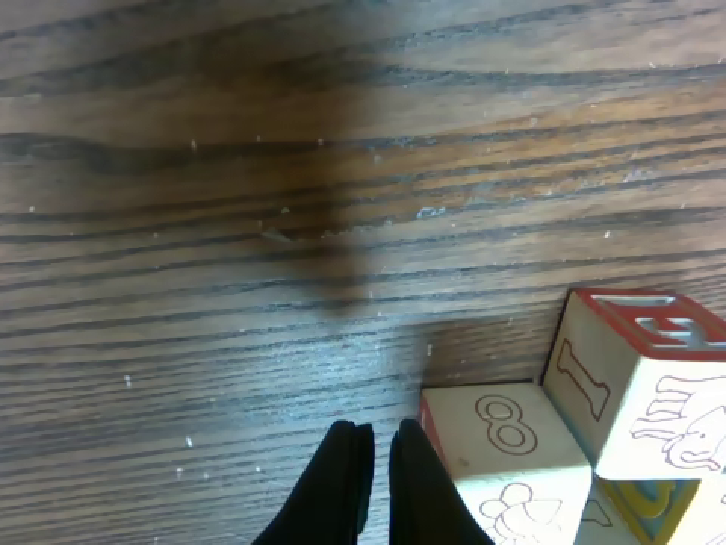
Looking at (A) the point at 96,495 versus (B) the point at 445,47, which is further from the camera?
(A) the point at 96,495

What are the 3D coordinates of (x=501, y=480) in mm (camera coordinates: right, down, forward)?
(28, 42, 98)

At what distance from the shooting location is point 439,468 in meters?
0.07

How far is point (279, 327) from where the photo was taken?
113mm

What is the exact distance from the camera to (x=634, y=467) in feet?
0.33

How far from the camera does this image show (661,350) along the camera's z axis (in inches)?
3.69

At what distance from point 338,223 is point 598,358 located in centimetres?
6.2

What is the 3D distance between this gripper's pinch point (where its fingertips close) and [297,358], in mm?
30

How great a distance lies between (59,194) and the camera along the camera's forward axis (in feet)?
0.31

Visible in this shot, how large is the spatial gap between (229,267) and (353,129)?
3.9 cm

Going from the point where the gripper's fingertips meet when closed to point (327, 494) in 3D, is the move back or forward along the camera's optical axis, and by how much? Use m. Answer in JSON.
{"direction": "back", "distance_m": 0.030}

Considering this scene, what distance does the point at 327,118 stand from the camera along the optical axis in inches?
3.74

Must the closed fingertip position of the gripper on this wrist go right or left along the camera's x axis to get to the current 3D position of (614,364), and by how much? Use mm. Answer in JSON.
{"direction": "right", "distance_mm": 51}

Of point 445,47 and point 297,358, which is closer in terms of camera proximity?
point 445,47

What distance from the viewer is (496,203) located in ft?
0.35

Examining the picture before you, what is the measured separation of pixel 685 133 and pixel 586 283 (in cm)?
3.8

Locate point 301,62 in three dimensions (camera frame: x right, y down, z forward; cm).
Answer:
(-1.1, -3.9, 9.0)

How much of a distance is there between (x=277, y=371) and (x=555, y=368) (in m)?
0.07

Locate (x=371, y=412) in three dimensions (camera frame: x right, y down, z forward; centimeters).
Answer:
(0.2, 3.6, 12.7)

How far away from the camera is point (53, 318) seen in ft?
0.35

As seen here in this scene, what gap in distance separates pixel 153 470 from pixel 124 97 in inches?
3.63

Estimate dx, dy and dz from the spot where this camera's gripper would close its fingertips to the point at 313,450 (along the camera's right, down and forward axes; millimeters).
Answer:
(-12, 13, 35)

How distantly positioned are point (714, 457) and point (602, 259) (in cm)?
4.8

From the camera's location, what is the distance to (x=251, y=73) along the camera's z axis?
90 mm
